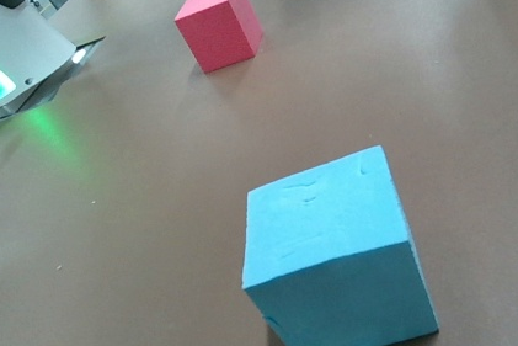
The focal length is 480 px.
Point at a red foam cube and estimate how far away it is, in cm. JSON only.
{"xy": [217, 22], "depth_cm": 45.1}
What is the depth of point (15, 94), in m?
0.623
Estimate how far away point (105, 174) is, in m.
0.408
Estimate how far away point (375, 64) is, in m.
0.377
